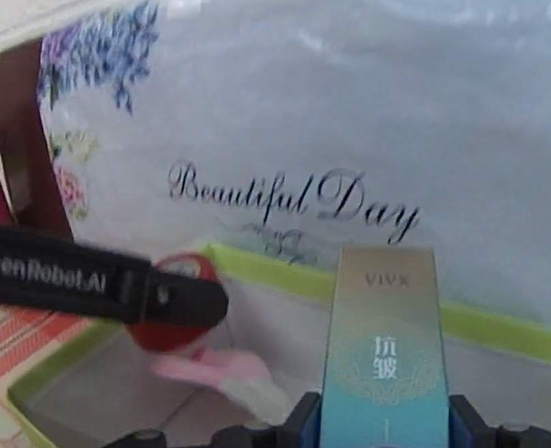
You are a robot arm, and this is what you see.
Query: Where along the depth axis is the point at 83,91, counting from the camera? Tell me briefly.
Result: 352 millimetres.
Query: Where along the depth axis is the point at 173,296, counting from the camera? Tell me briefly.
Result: 160 millimetres.
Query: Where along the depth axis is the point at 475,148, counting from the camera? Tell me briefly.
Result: 201 millimetres.
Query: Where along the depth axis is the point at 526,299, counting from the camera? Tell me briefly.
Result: 209 millimetres.
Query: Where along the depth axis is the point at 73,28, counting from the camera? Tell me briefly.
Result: 349 millimetres.
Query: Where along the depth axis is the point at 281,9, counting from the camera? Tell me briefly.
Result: 234 millimetres.
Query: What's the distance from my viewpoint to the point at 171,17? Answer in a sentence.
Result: Its depth is about 278 millimetres.
